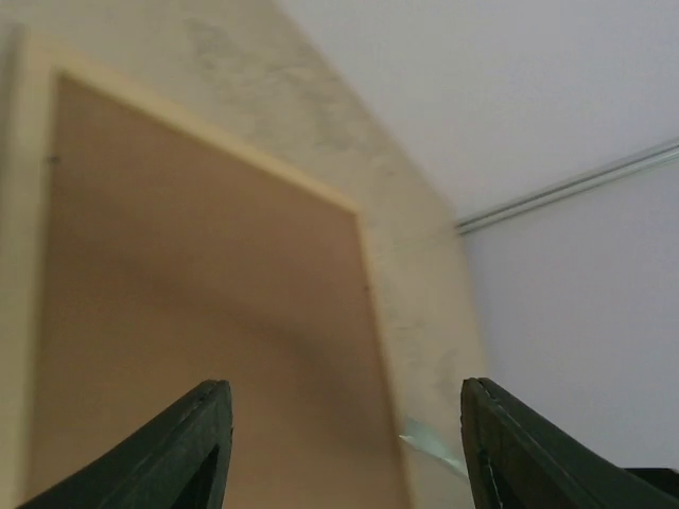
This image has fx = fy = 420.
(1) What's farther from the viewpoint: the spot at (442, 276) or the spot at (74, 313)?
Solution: The spot at (442, 276).
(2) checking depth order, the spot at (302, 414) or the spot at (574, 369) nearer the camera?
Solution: The spot at (302, 414).
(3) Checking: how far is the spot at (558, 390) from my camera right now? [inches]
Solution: 27.8 inches.
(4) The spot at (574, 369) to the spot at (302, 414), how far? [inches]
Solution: 23.4 inches.
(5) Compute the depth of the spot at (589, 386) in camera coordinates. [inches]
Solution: 26.9 inches.
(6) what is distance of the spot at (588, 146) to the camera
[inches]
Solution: 29.3 inches.
